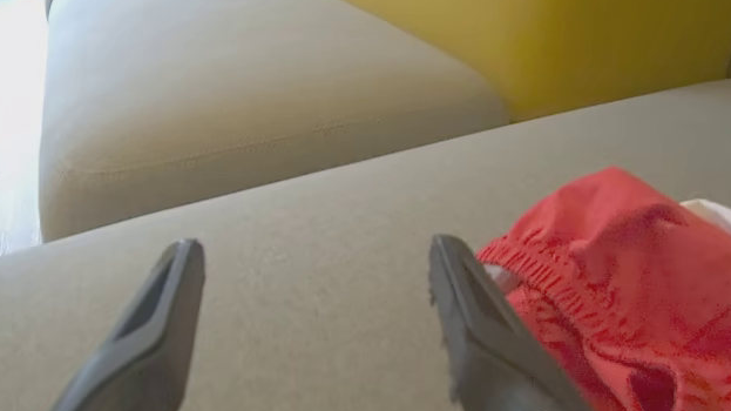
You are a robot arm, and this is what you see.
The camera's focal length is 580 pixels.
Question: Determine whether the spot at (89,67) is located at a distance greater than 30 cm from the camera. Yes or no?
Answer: yes

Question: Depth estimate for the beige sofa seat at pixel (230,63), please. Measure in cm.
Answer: 72.9 cm

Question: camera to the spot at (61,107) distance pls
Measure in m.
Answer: 0.685 m

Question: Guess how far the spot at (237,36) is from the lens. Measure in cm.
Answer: 83.0 cm

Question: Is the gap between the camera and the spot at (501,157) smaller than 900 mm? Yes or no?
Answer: yes

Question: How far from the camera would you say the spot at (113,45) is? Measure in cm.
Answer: 82.8 cm

